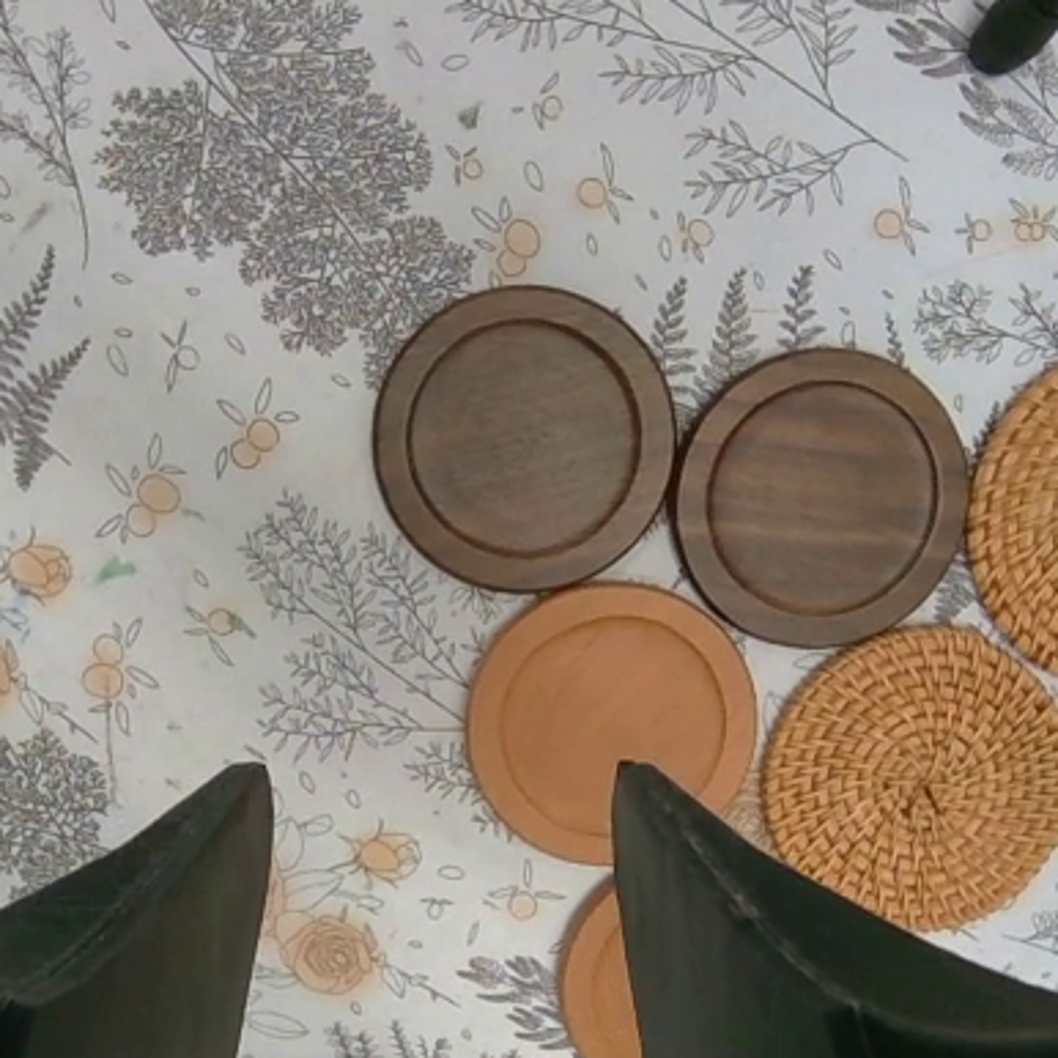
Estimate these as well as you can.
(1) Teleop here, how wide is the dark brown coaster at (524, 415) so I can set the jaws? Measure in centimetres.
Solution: 8.7
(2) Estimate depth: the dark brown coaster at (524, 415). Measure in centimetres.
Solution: 31.8
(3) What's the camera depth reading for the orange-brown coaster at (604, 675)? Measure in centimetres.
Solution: 33.1
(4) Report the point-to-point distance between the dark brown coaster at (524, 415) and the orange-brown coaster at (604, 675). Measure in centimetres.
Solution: 8.2
